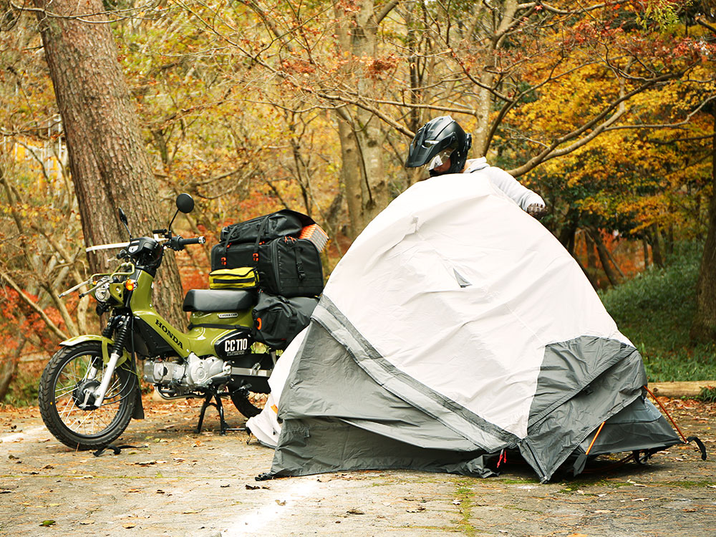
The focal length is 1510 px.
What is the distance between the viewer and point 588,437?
308 inches

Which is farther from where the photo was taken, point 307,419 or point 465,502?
point 307,419

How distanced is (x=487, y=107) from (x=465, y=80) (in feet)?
7.59

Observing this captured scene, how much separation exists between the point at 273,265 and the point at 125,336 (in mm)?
1394

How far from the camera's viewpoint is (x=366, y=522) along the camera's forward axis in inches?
245

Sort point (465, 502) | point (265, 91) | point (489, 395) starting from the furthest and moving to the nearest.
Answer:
1. point (265, 91)
2. point (489, 395)
3. point (465, 502)

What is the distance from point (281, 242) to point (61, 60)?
4.76 metres

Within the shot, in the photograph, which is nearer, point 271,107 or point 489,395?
point 489,395

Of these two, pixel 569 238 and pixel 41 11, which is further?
pixel 569 238

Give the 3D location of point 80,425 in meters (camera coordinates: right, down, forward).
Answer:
(-1.97, 1.12, 10.74)

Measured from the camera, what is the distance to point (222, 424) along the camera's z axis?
38.5ft

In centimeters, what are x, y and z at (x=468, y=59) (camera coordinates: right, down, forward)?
(119, -226, 1630)

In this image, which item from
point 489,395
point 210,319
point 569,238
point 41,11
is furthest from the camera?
point 569,238

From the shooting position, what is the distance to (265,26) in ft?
64.0

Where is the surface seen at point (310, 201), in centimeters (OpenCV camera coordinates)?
(-111, -157, 3531)

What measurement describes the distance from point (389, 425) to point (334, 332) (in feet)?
2.82

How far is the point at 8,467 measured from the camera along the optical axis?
358 inches

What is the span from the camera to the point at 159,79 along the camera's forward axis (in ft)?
87.5

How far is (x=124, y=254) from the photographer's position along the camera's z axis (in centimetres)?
1095

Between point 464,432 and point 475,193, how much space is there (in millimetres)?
1781

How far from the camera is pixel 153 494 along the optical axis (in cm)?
753

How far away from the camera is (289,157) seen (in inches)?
1455

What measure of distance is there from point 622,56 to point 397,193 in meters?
24.2
